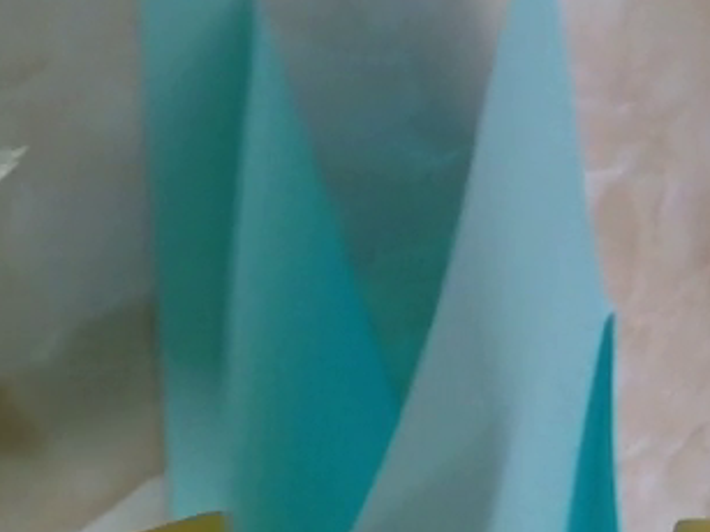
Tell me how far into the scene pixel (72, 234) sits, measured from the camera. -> Estimated at 0.106 m.
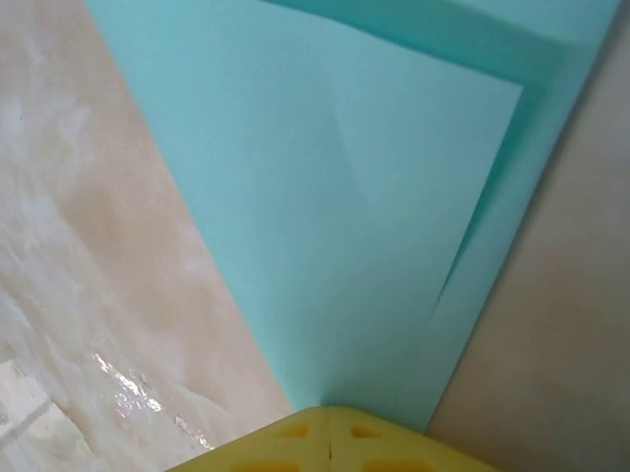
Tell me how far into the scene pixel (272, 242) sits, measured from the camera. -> Estimated at 0.086 m.
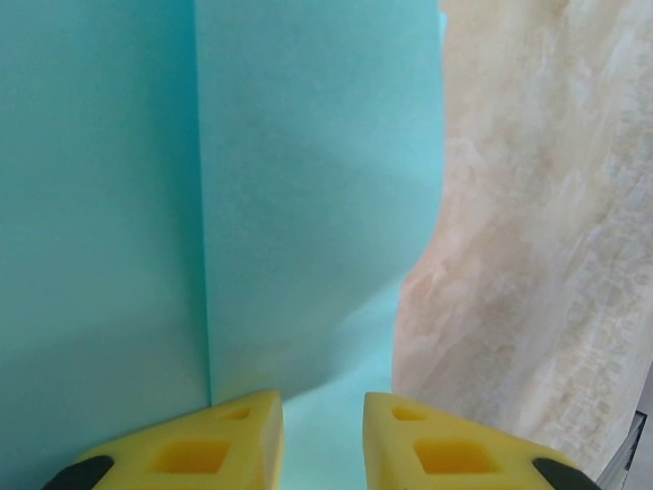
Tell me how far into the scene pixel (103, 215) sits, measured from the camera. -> Estimated at 0.060 m.
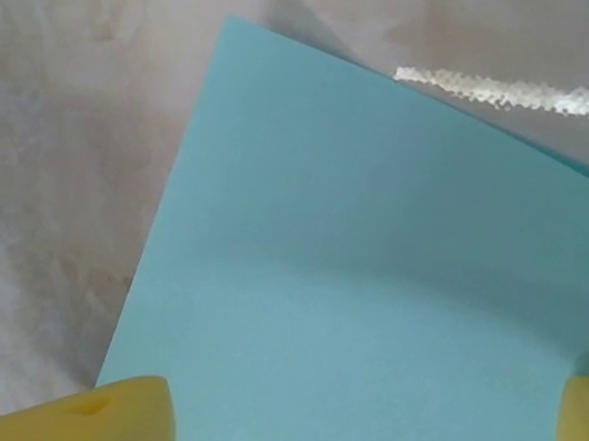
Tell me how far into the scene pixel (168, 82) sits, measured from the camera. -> Estimated at 0.147 m.
